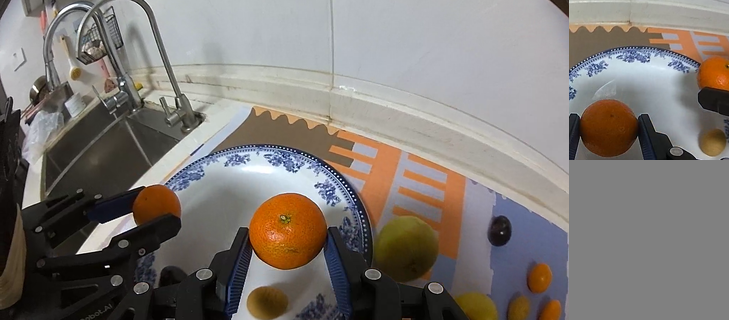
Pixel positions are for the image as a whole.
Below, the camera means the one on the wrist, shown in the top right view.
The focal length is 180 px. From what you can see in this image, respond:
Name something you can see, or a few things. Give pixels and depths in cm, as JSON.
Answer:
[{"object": "blue-and-white plate", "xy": [599, 65], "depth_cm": 20.4}]

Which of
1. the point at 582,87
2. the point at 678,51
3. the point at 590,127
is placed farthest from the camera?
the point at 678,51

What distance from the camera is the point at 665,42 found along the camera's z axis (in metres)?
0.277

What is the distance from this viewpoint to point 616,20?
0.961ft

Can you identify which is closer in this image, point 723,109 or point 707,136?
point 723,109

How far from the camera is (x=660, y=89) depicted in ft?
0.676

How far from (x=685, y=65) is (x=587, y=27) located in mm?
161

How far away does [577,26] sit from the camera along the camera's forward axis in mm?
254

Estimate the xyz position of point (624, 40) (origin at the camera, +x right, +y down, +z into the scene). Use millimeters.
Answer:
(-35, -59, 258)

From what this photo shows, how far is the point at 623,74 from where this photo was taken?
208mm

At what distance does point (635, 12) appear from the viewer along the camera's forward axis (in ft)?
0.955

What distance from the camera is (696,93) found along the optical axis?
21.0cm

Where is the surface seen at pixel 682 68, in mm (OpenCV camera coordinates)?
(45, -15, 230)

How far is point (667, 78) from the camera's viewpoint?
219mm

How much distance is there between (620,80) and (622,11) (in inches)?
5.66

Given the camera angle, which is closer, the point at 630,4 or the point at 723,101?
the point at 723,101

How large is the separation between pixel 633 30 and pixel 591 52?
0.265ft

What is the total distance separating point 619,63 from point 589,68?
0.121ft
